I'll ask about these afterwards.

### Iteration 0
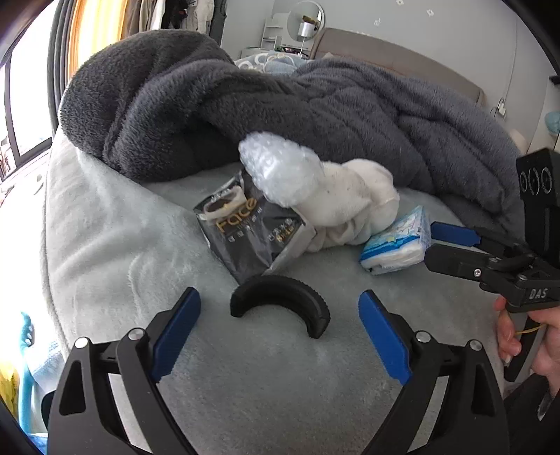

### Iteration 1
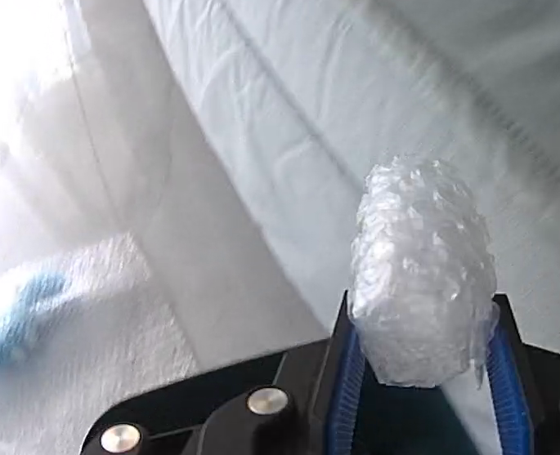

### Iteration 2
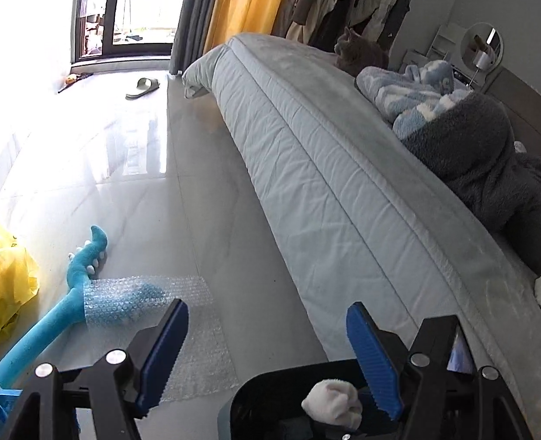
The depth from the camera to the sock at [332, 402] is 19.7 cm.
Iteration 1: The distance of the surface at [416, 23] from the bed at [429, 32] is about 0.8 cm.
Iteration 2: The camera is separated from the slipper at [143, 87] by 122.7 cm.
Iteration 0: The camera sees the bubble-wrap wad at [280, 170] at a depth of 10.6 cm.
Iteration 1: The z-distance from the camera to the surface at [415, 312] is 10.1 cm.
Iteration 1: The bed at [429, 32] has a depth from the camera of 18.8 cm.
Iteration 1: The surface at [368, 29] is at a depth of 20.1 cm.
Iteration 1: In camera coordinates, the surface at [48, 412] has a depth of 52.9 cm.
